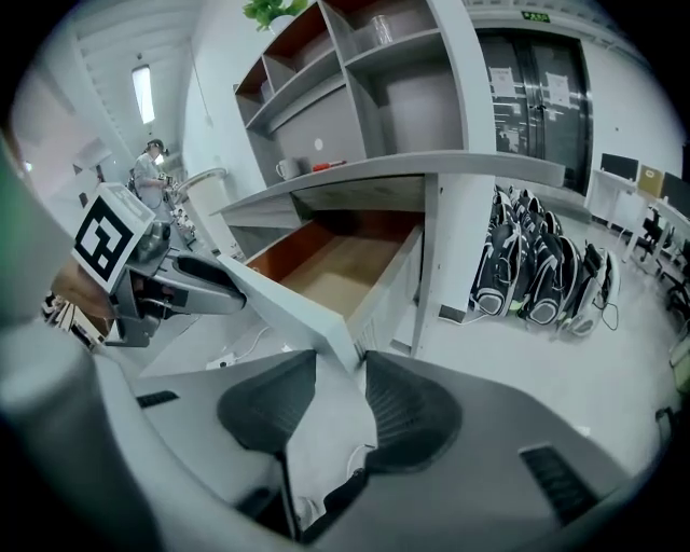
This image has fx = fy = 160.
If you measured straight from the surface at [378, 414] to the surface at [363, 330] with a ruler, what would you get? About 6.0 centimeters
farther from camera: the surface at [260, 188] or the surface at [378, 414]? The surface at [260, 188]
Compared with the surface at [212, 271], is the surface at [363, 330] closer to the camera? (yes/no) Yes
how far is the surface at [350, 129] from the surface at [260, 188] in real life About 89.7 centimeters
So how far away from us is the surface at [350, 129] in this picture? About 47.0 centimeters
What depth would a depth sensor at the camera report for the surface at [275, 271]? About 21.6 centimeters
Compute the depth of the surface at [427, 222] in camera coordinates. About 14.0 centimeters
